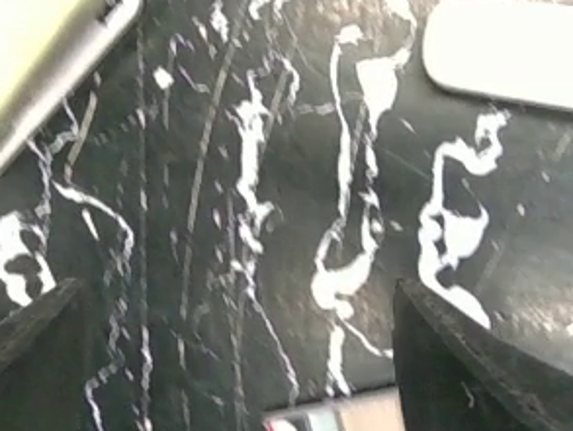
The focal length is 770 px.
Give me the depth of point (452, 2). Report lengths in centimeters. 23.6 cm from the camera.
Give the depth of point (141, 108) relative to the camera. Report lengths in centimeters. The depth is 29.1 cm.
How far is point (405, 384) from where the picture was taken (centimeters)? It's 14.3 cm away.
